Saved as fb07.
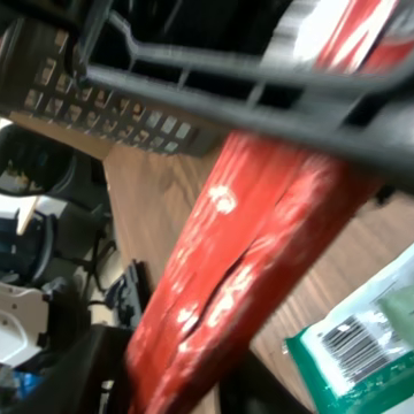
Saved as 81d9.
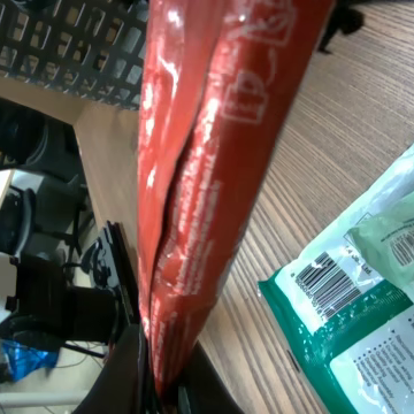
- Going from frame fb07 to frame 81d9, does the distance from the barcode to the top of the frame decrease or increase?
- Decrease
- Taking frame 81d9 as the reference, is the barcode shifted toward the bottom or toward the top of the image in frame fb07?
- Toward the bottom
